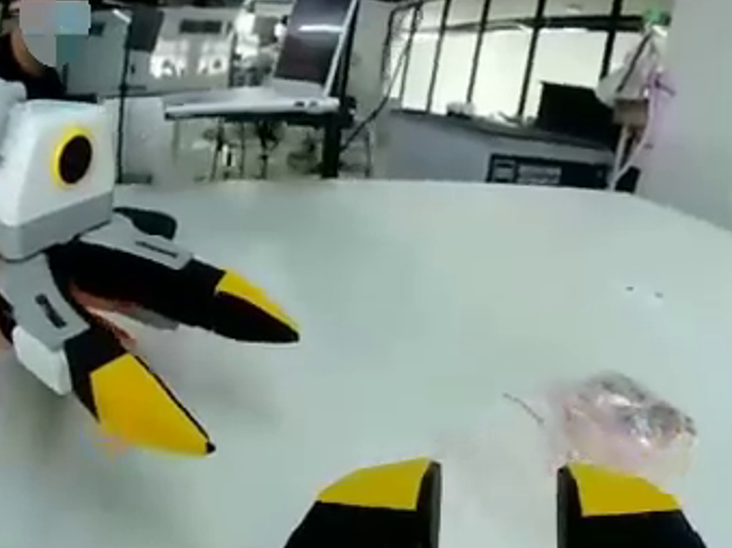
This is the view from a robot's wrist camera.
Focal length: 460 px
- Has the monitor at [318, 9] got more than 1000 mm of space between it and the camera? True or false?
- False
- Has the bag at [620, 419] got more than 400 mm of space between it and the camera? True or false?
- False
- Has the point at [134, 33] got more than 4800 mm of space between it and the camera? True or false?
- False
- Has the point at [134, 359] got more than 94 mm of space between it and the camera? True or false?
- True
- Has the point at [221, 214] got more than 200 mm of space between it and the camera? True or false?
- True
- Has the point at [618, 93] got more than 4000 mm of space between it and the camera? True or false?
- False
